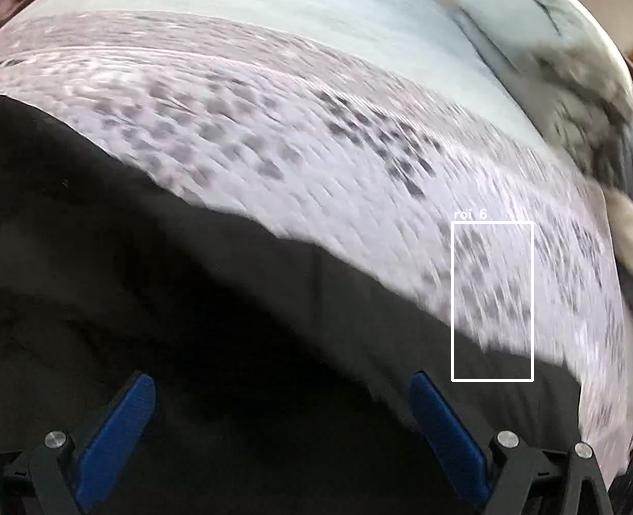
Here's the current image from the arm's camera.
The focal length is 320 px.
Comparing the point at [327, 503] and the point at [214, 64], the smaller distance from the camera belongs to the point at [327, 503].
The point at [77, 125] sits 0.22 m from the camera.
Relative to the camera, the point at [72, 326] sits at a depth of 0.16 m.
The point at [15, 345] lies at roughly 0.14 m from the camera.
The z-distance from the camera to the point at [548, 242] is 0.45 m.
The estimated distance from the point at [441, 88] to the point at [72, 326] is 0.67 m.
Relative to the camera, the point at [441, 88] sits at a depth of 0.53 m.
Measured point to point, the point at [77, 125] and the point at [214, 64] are 0.18 m apart.
